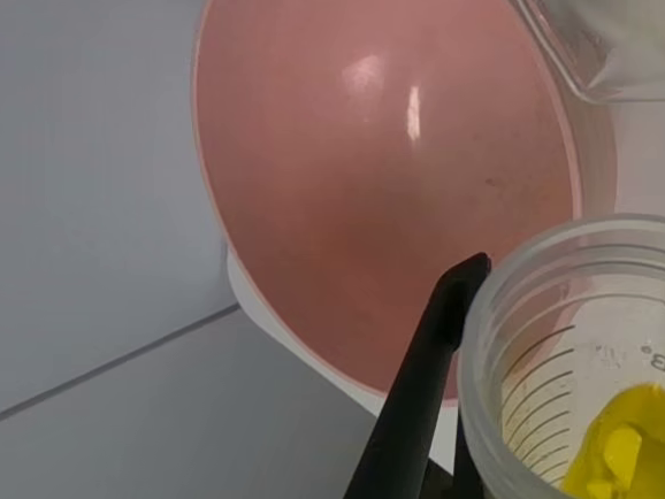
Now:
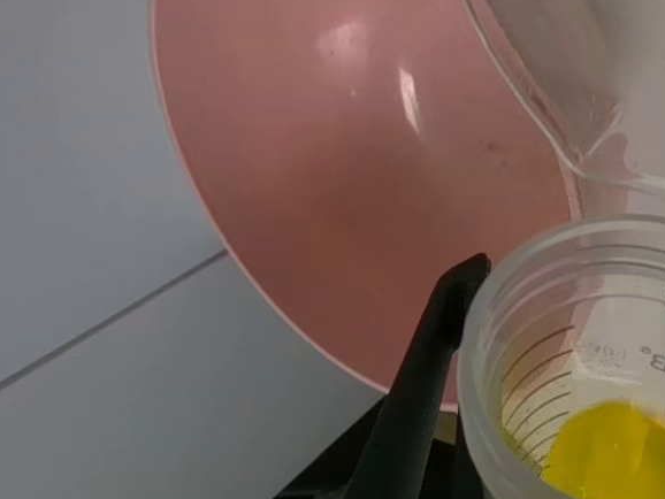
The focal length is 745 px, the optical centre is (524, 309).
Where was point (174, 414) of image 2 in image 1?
[152, 477]
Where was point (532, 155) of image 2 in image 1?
[527, 184]
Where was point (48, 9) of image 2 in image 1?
[100, 49]
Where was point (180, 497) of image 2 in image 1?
out of view
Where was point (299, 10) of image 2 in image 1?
[327, 51]
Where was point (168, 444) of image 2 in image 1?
out of view
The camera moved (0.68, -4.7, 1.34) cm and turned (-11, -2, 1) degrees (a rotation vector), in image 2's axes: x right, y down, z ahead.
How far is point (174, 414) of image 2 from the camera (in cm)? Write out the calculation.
Match in image 1: (152, 477)
Lens distortion: small
Corrected for the turn = (152, 477) rotated by (11, 2, -1) degrees = (194, 336)
Parallax in y = 336 - 414 = -78 px
Pixels from centre = 336 - 309 = 27 px
Depth = (focal length · move down - pixels from centre · move ahead) / parallax = (745 · (-4.7) - 27 · 1.34) / (-78) = (-3501.5 - 36.18) / (-78) = -3537.68 / (-78) = 45.4 cm
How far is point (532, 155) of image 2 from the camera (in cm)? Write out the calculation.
Match in image 1: (527, 184)
Lens distortion: small
Corrected for the turn = (527, 184) rotated by (11, 2, -1) degrees = (550, 30)
Parallax in y = 30 - 155 = -125 px
Pixels from centre = 30 - 309 = -279 px
Depth = (focal length · move down - pixels from centre · move ahead) / parallax = (745 · (-4.7) - (-279) · 1.34) / (-125) = (-3501.5 - (-373.86)) / (-125) = -3127.64 / (-125) = 25.0 cm
